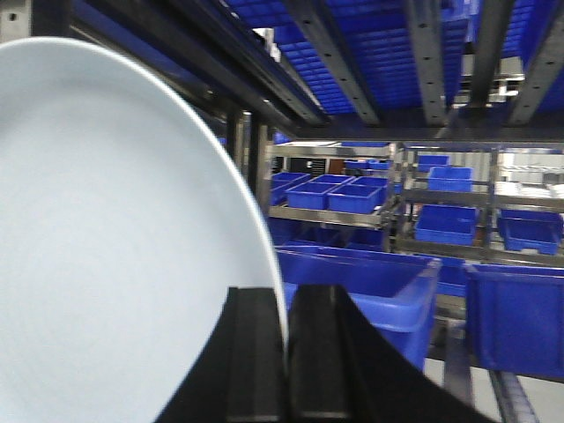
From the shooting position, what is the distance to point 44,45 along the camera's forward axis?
0.140 m

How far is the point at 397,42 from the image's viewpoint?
70.2cm

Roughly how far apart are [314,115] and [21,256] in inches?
36.02

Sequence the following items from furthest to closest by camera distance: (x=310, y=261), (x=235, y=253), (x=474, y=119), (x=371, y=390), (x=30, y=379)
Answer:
(x=474, y=119)
(x=310, y=261)
(x=30, y=379)
(x=235, y=253)
(x=371, y=390)

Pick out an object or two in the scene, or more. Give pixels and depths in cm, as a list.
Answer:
- white plate (115,248): 15.2 cm

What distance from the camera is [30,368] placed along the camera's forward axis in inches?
6.54

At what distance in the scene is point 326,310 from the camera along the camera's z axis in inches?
3.98

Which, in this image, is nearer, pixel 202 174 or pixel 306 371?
pixel 306 371

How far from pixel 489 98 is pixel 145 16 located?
72.0 cm

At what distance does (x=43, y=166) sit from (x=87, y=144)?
2.2 cm

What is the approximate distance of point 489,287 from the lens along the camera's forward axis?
76.1 centimetres

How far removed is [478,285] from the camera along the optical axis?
76.8 centimetres

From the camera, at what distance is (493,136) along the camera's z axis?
0.977 meters

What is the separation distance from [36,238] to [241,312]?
10.2 cm

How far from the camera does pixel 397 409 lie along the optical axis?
66 mm

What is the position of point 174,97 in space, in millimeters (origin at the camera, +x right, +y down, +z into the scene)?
(-30, -27, 120)

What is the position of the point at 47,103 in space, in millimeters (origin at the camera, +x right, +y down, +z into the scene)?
(-81, -32, 153)

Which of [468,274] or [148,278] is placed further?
[468,274]
